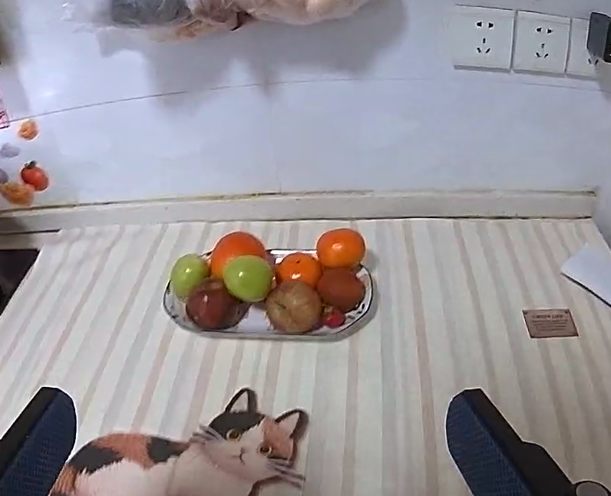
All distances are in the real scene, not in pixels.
If I drew a straight line from the spot at pixel [252, 326] to the spot at pixel [86, 142], how long would it be? Answer: Roughly 420 mm
depth of the spot at pixel [424, 17] Answer: Roughly 565 mm
I want the one farther from the camera, the spot at pixel [580, 227] or the spot at pixel [252, 326]. Answer: The spot at pixel [580, 227]
